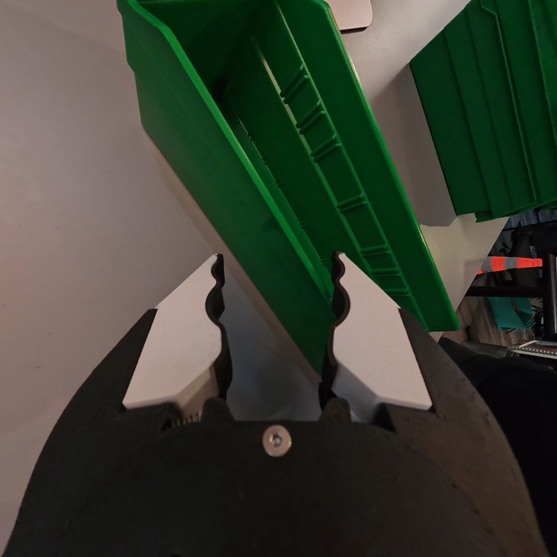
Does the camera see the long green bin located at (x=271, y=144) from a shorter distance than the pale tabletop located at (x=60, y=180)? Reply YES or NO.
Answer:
NO
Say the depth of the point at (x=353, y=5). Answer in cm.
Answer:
29.6
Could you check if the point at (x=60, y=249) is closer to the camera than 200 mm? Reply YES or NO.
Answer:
YES
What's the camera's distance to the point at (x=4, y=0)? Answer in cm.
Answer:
13.6
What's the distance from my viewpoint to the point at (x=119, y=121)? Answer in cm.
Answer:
16.4
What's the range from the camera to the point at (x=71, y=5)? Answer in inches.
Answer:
6.0
